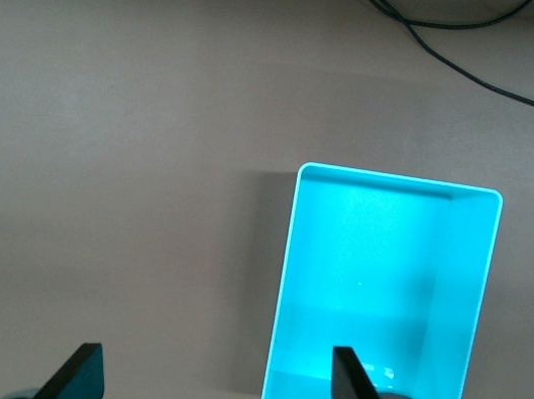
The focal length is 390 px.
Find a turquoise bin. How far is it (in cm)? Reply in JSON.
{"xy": [389, 252], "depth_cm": 54.7}
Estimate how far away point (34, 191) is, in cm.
56.0
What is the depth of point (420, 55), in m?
0.524
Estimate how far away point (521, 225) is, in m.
0.539
